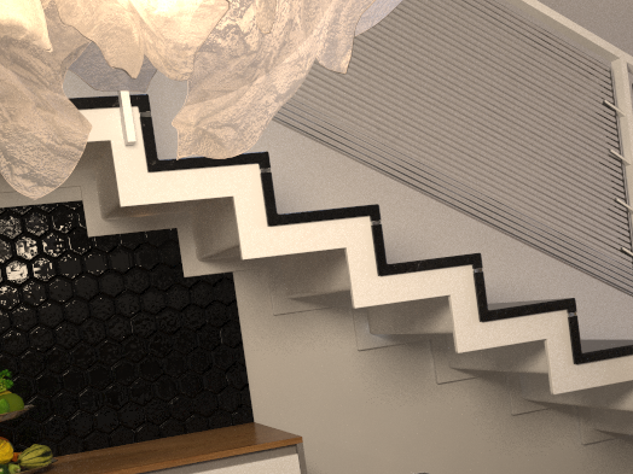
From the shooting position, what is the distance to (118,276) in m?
3.66

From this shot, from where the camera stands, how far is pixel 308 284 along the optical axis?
353cm

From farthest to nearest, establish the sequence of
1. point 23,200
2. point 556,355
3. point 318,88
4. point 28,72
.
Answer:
point 23,200, point 556,355, point 318,88, point 28,72

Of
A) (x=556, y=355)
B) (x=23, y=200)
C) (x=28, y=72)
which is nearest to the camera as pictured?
(x=28, y=72)

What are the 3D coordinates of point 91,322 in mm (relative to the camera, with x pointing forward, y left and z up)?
(3618, 743, -288)

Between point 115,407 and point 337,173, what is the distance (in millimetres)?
1145

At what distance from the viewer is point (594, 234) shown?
3151 mm

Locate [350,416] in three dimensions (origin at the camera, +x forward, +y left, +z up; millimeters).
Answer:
(3869, -124, -656)

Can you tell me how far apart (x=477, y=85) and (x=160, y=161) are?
3.03 ft

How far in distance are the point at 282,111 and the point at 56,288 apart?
115 centimetres

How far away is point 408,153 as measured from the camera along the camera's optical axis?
3.00 m

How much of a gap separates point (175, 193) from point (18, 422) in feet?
3.77

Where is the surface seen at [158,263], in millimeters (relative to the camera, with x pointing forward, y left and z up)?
(3703, 531, -94)

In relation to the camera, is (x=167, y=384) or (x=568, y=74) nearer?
(x=568, y=74)

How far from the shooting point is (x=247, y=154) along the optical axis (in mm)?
2906

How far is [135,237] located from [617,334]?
1.94 metres

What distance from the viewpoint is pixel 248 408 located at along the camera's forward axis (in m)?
3.74

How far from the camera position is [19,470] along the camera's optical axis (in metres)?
3.15

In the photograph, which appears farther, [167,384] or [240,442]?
[167,384]

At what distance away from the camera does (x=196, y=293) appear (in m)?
3.73

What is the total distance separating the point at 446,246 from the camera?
4.04m

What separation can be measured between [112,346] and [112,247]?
1.08ft

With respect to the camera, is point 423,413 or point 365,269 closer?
point 365,269
